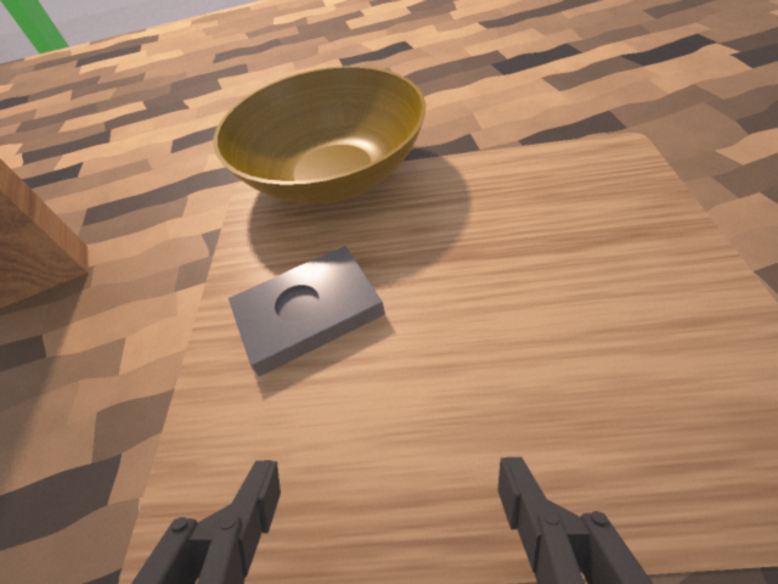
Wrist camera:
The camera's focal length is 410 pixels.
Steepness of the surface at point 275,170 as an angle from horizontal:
35 degrees
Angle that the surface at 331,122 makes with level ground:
42 degrees
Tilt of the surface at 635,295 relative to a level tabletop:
0 degrees
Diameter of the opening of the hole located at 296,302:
1.1 in
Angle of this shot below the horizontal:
52 degrees
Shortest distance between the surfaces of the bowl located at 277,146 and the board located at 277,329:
1.4 in
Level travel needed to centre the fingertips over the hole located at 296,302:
4.6 in
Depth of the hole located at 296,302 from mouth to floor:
0.2 in
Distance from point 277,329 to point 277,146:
7.4 in
